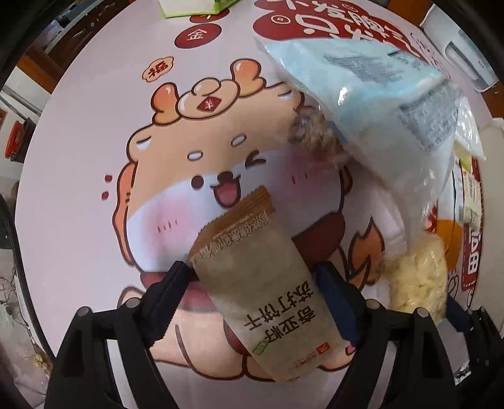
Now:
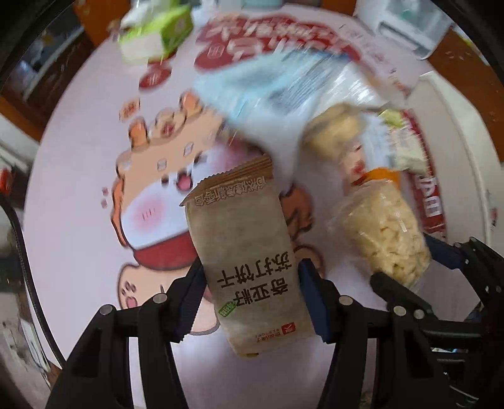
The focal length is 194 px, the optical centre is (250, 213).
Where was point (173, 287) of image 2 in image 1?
on the gripper
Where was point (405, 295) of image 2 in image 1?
on the gripper
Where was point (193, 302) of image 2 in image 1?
on the gripper
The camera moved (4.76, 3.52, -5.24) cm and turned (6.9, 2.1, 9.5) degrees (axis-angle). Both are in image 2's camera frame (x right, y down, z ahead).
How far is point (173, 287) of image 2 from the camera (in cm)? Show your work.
Match in image 1: it moves with the camera, so can't triangulate
Depth ≈ 8.3 cm
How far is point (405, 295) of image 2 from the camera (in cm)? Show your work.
Match in image 1: it moves with the camera, so can't triangulate
Depth ≈ 6.6 cm
